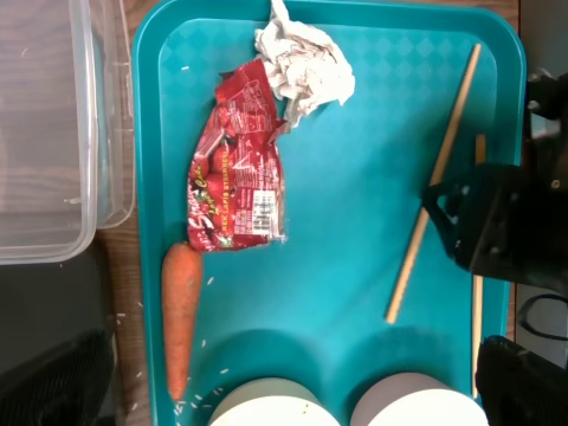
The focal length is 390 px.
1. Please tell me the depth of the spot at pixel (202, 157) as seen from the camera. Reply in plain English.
27.8 cm or so.
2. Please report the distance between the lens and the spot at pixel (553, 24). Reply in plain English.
Depth: 28.4 cm.
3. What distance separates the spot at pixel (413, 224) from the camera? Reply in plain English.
That's 32.4 cm.
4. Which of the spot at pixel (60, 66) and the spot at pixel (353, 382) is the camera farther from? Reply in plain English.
The spot at pixel (353, 382) is the farther one.
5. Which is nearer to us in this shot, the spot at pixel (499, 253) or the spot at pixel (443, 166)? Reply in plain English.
The spot at pixel (499, 253), by the look of it.
